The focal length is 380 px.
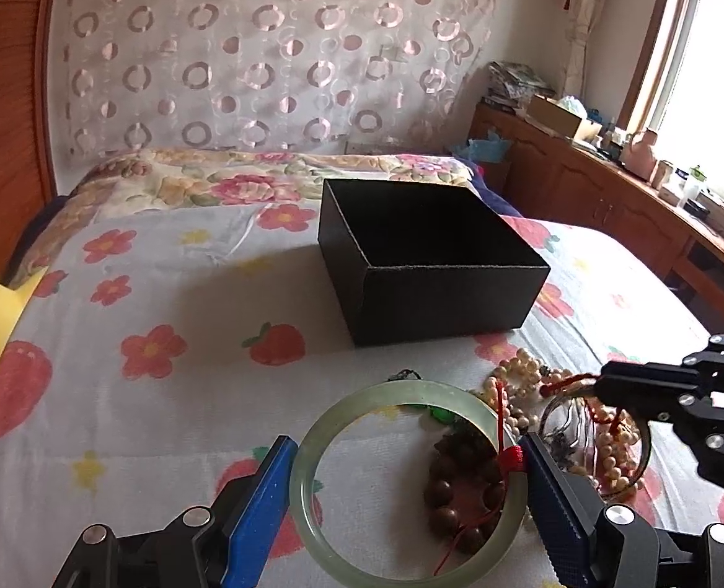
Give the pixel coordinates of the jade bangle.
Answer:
[409, 587]

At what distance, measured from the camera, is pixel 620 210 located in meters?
1.26

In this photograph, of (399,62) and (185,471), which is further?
(399,62)

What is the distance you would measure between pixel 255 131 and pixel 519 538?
210.1 centimetres

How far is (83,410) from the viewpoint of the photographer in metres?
0.16

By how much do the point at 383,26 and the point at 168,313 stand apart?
203.4 cm

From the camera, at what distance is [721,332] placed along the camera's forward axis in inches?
33.94

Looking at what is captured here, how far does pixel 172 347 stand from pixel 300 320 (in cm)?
8.4

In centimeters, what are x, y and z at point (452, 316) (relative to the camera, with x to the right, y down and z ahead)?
(5.5, 1.3, 23.0)

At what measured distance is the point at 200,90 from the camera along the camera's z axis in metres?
1.62

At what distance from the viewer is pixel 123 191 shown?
898 mm

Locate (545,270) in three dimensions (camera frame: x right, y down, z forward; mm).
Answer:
(118, -18, 228)

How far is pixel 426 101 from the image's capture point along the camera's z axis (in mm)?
1977

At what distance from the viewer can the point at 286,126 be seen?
6.257ft

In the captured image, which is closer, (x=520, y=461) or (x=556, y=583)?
(x=520, y=461)

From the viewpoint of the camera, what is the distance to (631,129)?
152.1cm

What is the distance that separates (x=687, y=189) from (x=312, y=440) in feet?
6.05

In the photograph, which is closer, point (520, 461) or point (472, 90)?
point (520, 461)
